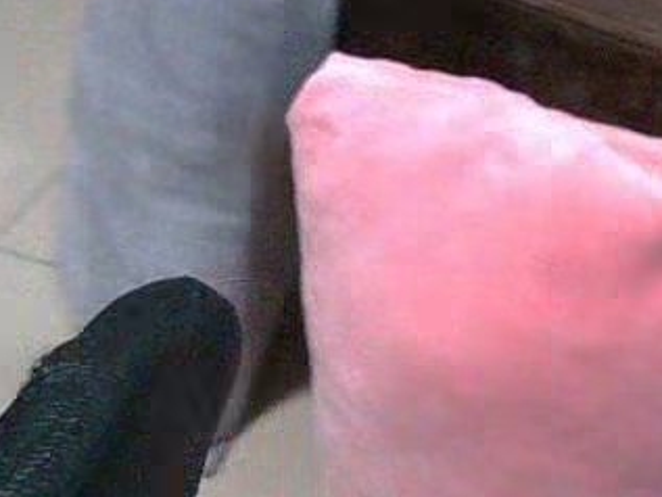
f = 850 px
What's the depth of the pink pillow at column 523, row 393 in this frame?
Maybe 0.384 m.
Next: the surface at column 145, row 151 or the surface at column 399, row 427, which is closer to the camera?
The surface at column 399, row 427 is closer to the camera.
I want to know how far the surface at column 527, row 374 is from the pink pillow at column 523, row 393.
approx 0.010 m
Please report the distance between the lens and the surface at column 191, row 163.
The camera is 0.498 m from the surface at column 191, row 163.
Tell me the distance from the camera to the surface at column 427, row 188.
Somewhere near 0.401 m.
